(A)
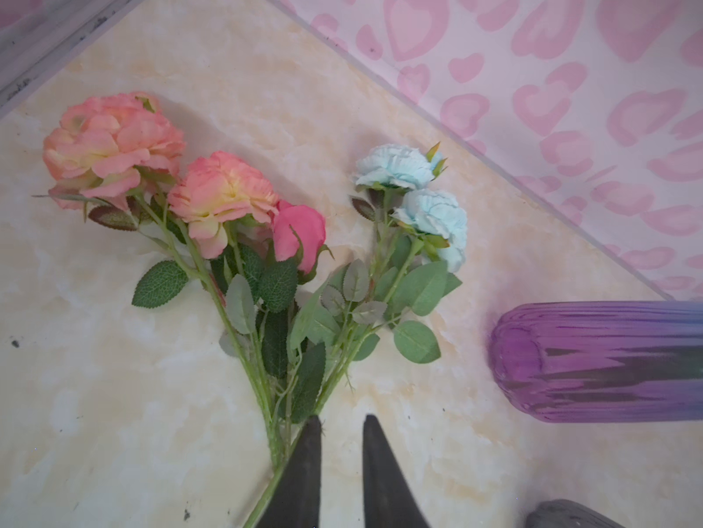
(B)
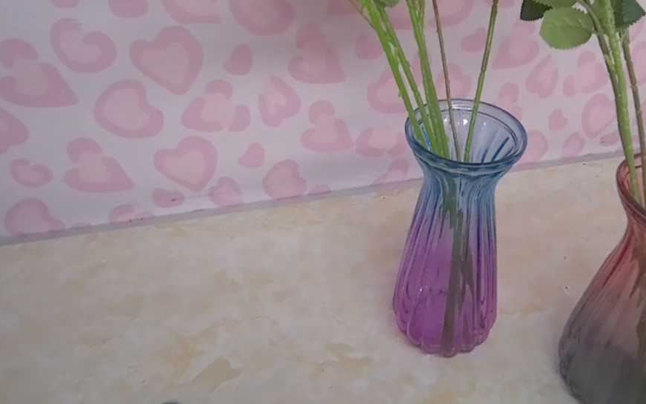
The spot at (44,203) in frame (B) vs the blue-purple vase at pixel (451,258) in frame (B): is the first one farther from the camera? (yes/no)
yes
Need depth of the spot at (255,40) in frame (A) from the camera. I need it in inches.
approx. 12.1 in
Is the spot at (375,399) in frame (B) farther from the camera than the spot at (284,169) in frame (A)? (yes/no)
yes
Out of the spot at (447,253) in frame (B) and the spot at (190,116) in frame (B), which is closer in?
the spot at (447,253) in frame (B)
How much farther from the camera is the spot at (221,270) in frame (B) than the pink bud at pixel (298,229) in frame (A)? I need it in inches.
15.3 in
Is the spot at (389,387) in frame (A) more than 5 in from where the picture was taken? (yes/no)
yes
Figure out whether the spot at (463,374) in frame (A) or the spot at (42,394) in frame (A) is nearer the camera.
the spot at (42,394) in frame (A)
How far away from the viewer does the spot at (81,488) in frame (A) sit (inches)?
approx. 6.6 in
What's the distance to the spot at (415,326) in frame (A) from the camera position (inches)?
approx. 10.0 in
